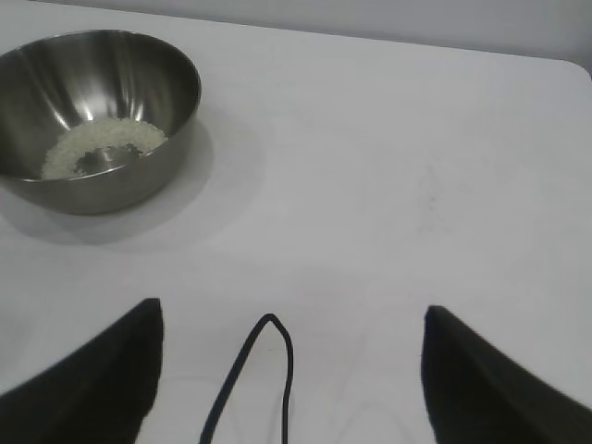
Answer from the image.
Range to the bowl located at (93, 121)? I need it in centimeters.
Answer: 48.6 centimeters
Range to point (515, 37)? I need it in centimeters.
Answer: 66.8 centimeters
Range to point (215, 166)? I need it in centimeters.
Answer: 48.1 centimeters
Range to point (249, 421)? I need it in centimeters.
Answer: 31.2 centimeters
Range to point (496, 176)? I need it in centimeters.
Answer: 48.1 centimeters
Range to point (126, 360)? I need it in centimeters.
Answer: 9.5 centimeters
